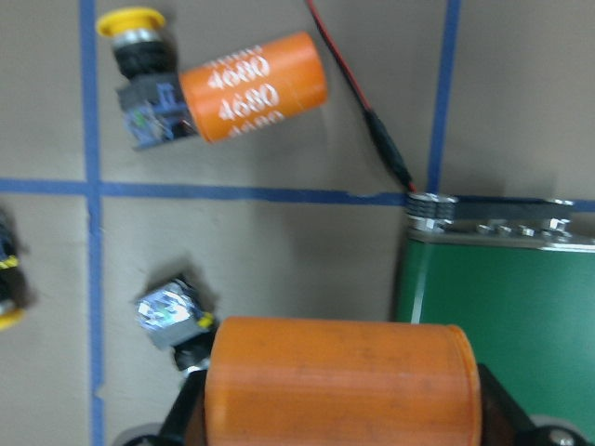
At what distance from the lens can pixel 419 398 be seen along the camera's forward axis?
0.417ft

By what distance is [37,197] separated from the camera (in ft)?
0.954

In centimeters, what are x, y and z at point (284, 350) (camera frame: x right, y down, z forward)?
(-0.5, 4.0, 13.6)

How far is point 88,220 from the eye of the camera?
0.298 meters

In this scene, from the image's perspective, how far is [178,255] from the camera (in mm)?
309

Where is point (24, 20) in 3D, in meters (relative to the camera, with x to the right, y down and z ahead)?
(-0.173, -0.129, 0.270)

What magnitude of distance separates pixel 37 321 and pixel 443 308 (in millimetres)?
279

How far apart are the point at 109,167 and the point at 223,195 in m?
0.078

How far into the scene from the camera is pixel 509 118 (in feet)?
1.036

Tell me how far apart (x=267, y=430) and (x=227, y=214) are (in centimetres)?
19.5

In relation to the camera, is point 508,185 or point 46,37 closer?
point 46,37

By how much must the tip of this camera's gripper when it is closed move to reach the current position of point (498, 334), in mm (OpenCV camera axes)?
(112, 11, 109)

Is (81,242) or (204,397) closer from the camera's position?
(204,397)

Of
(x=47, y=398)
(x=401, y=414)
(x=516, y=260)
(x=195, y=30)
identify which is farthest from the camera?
(x=47, y=398)

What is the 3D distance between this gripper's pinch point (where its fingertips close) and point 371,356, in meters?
0.032

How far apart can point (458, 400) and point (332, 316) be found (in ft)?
0.675

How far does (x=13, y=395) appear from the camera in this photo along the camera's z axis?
0.316 metres

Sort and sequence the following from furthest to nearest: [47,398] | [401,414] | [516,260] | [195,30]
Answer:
[47,398] > [195,30] > [516,260] > [401,414]

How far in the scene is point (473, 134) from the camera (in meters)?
0.315

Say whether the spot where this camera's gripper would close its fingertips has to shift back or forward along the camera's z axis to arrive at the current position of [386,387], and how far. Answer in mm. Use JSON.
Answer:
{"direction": "back", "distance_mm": 32}

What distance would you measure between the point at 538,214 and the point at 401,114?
0.112 m

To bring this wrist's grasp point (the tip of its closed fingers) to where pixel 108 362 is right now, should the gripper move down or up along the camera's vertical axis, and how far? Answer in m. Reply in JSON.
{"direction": "down", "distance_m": 0.045}

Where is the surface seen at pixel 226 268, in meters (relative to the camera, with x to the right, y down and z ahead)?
(-0.054, 0.032, 0.315)

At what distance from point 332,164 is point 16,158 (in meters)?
0.212

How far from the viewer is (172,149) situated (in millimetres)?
295

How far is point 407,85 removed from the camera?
0.303 metres
